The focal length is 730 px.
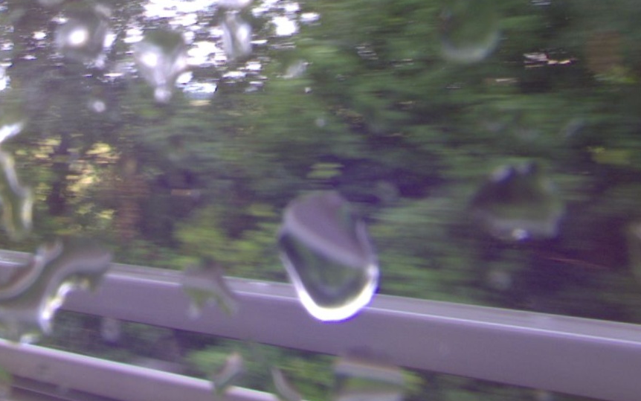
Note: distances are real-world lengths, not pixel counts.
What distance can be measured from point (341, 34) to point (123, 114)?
163 cm

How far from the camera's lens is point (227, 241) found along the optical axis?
525cm

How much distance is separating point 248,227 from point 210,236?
1.17 feet

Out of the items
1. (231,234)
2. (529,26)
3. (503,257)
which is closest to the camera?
(529,26)

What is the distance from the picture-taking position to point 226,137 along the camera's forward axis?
5.09 metres

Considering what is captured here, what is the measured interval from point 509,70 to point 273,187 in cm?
161

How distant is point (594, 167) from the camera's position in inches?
198

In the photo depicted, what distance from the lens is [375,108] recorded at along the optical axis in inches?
197

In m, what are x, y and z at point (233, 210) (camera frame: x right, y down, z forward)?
(-0.58, 0.07, 4.84)

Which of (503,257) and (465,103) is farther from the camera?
(503,257)

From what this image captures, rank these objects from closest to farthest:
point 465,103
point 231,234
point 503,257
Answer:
1. point 465,103
2. point 231,234
3. point 503,257

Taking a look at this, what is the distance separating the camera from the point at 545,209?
13.9ft

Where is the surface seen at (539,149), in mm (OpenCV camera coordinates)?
(1148, -277, 4256)

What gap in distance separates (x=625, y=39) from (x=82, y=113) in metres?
3.43

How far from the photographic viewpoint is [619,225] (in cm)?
486

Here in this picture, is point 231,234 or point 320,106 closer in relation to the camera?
point 320,106

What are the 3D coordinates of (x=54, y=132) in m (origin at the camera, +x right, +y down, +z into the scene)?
(-2.07, -0.50, 5.42)

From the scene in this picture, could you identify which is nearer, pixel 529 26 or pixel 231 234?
pixel 529 26

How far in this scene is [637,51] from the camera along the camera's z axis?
4.09 m

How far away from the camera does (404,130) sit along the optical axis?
499 cm

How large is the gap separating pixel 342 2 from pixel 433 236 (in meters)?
2.39

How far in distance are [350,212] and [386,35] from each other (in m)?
1.58

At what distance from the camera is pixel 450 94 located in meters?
4.78
